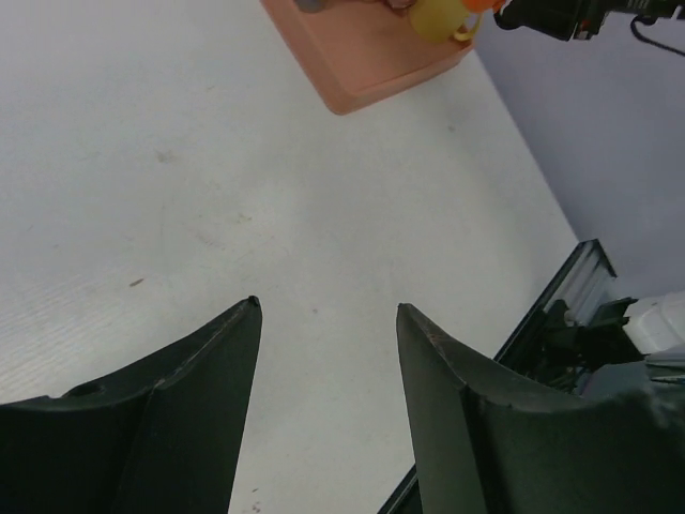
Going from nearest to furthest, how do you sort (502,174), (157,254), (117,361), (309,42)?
(117,361), (157,254), (309,42), (502,174)

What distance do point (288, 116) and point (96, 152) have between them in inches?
8.55

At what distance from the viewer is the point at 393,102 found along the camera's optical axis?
2.010ft

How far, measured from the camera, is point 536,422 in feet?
0.139

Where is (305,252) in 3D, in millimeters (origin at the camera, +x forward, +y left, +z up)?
(479, 39, 11)

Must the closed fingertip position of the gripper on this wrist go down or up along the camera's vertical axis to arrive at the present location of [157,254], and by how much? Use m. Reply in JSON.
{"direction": "up", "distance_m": 0.024}

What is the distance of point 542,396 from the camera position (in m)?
0.068

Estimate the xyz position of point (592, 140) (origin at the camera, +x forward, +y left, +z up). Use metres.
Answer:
(0.757, -0.458, 0.220)

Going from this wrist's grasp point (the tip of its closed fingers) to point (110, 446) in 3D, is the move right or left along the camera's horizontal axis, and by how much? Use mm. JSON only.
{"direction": "left", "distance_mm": 27}

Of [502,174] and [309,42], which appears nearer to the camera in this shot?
[309,42]

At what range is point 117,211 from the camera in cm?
38.1

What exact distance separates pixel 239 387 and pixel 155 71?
0.415 meters

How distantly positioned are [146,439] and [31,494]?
0.020m

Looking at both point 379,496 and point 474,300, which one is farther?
point 474,300

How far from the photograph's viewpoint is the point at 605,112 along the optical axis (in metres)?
0.723

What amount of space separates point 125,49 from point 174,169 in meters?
0.130

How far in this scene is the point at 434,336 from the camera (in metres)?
0.106

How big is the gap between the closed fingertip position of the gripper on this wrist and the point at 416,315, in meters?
0.037

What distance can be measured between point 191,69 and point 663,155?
74.7cm

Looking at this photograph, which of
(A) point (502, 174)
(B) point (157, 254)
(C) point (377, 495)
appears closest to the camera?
(B) point (157, 254)

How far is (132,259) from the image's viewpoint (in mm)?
379

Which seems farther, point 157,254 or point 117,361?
point 157,254

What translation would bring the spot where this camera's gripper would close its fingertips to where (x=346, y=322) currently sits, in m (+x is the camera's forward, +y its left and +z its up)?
(0.339, -0.012, -0.053)

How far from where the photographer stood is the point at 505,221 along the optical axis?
27.60 inches

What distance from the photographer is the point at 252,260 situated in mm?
442

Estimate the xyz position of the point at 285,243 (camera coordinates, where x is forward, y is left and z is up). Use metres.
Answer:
(0.467, 0.061, 0.020)

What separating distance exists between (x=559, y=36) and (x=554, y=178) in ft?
1.483
